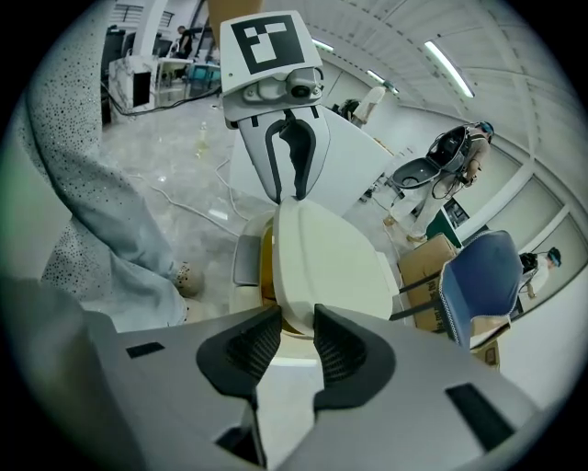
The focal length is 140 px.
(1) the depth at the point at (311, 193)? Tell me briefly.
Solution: I'd estimate 30.9 inches.
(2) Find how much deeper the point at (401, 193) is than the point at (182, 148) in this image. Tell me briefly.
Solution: Just about 88.7 inches.
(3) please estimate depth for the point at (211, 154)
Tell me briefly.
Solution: That's 35.1 inches.
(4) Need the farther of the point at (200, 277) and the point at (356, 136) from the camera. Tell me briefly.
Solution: It would be the point at (356, 136).
